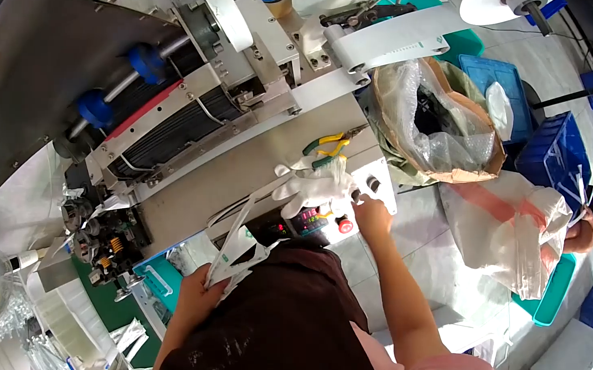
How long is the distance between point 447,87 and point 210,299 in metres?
0.77

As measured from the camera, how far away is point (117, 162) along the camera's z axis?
14.45 inches

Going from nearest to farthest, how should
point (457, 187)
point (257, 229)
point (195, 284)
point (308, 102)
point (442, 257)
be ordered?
1. point (195, 284)
2. point (308, 102)
3. point (257, 229)
4. point (457, 187)
5. point (442, 257)

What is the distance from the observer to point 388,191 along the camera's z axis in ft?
1.84

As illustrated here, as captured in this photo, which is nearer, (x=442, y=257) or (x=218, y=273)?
(x=218, y=273)

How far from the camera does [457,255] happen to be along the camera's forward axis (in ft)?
3.51

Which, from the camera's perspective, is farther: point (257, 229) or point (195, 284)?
point (257, 229)

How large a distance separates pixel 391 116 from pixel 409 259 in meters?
0.72

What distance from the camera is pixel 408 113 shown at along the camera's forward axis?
23.01 inches

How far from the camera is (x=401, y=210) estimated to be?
1096 millimetres

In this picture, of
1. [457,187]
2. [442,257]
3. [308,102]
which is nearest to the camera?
[308,102]

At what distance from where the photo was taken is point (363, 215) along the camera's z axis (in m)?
0.46

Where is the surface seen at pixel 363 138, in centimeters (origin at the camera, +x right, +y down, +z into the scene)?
(14.6, -10.4, 53.0)

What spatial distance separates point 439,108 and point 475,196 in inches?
16.15

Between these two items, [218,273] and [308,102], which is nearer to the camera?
[218,273]

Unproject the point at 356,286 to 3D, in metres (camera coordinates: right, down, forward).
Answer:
(0.291, 0.475, 1.096)

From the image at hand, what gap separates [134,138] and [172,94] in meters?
0.10

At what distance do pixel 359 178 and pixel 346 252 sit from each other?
609 mm

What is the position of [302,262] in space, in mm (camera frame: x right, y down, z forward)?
(11, 135, 418)

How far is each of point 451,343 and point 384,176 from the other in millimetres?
911

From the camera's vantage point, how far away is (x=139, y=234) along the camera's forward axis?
53.9 centimetres

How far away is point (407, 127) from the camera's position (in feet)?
1.91

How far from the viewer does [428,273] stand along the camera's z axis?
3.362 ft
